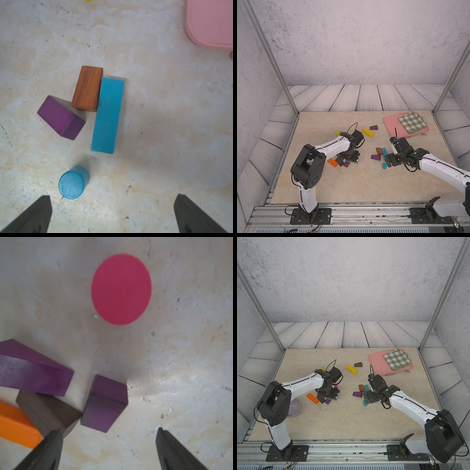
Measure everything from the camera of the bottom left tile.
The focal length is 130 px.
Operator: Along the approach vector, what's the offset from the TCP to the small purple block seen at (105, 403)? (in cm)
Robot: Ignoring sideways offset, the small purple block seen at (105, 403) is ahead of the fingertips along the approach axis by 1.0 cm.
